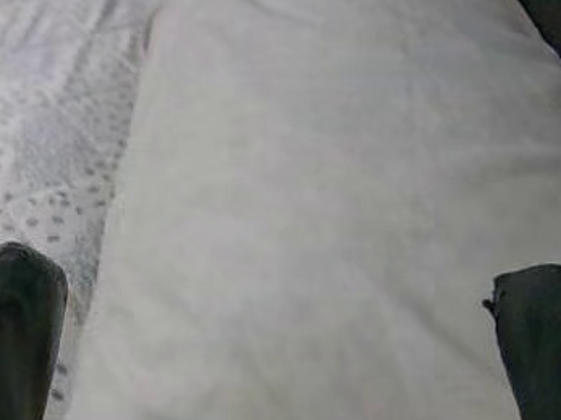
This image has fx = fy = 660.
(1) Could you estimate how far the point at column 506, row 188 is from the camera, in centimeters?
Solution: 30.9
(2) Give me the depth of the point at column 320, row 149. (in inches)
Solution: 12.5
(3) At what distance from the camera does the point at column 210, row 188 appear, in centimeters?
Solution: 31.3
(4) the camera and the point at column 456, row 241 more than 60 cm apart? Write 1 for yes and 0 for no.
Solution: 0
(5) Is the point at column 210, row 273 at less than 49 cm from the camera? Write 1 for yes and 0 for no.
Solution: 1
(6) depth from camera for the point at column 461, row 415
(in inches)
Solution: 9.3
